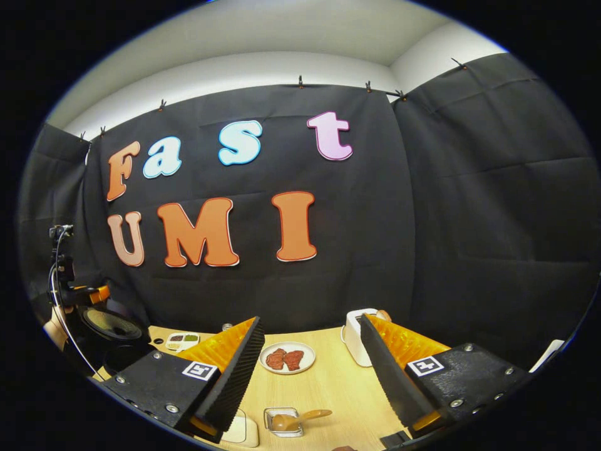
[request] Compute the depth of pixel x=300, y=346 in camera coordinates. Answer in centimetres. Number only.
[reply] 63
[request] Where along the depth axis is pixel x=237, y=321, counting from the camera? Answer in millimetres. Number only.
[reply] 784
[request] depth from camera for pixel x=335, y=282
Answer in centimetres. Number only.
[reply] 80
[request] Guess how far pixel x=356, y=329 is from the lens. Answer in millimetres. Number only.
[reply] 508
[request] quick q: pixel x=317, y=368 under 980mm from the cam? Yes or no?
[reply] yes
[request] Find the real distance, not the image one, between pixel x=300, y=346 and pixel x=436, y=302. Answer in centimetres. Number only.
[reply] 61
